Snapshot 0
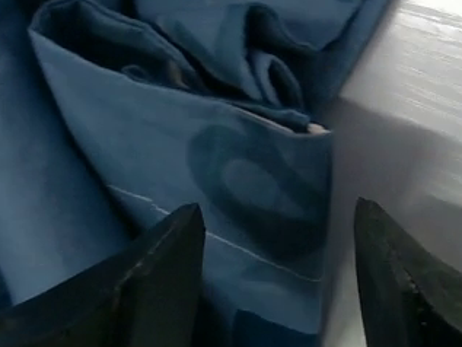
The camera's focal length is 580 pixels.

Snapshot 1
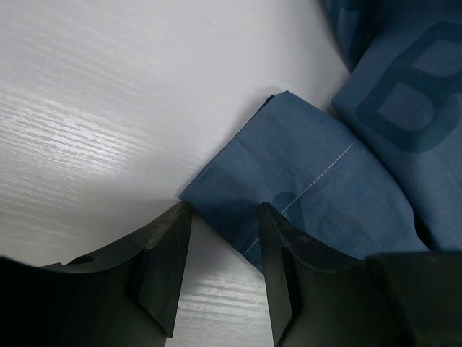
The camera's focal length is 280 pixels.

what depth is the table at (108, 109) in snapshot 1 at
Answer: 130 millimetres from the camera.
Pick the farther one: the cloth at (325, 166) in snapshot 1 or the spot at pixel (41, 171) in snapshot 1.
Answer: The cloth at (325, 166) in snapshot 1 is further away.
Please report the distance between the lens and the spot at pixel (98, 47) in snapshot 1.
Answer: Approximately 129 millimetres.
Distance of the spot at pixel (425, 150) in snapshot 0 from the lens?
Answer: Close to 143 millimetres.
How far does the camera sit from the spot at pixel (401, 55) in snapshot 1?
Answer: It's roughly 130 millimetres from the lens.
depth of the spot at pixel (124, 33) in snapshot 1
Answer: That's 132 millimetres.
